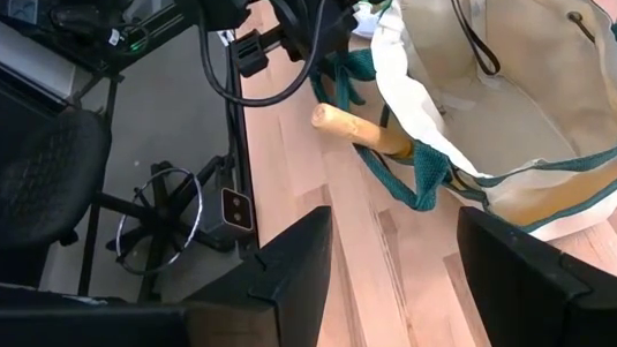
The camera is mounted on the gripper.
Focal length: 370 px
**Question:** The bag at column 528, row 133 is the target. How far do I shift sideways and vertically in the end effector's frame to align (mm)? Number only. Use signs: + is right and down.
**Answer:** +140, +46

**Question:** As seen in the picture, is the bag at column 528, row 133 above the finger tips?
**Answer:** yes

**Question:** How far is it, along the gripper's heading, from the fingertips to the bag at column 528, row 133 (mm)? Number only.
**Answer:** 235

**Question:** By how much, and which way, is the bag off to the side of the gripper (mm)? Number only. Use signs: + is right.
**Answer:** +140

